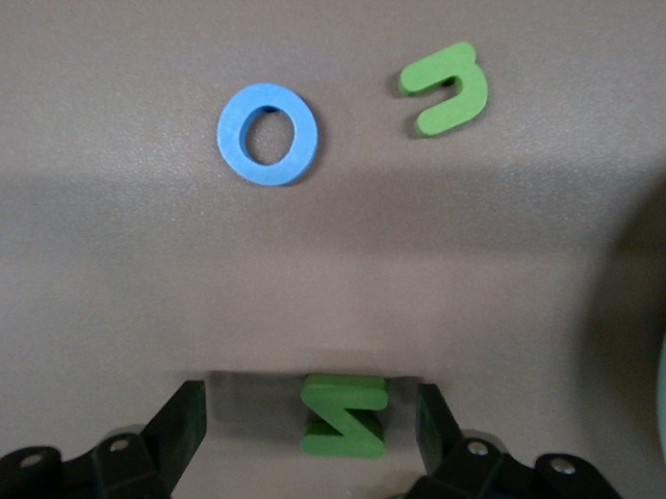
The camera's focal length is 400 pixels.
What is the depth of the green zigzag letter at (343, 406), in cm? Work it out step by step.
Actual size ≈ 3.0 cm
Opposite edges: (342, 455), (345, 375)
Apparent size = √((345 - 342)² + (455 - 375)²) = 80 px
Distance from the camera = focal length × actual size / apparent size = 400 × 3.0 / 80 = 15.0 cm
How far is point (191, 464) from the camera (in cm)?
16.2
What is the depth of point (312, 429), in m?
0.151
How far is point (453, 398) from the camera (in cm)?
15.2
